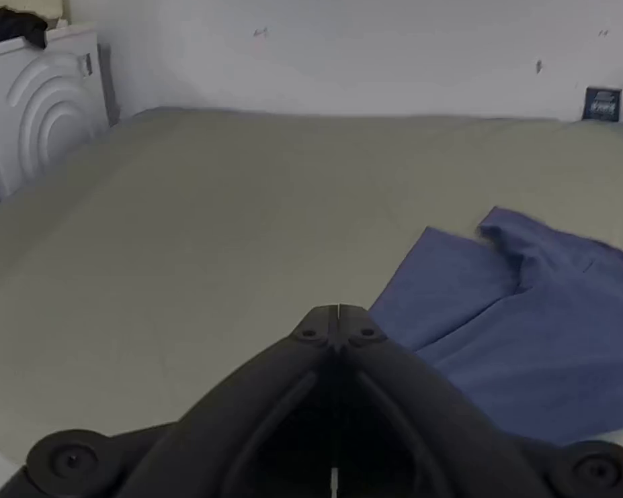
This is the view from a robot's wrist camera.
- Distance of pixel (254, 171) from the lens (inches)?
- 31.6 inches
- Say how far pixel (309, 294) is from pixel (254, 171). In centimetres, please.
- 39.5 centimetres
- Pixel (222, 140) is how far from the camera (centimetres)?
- 95.5 centimetres
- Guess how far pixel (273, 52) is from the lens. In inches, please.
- 45.3 inches
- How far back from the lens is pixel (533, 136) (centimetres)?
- 93.7 centimetres
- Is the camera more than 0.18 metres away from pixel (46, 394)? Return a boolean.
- true
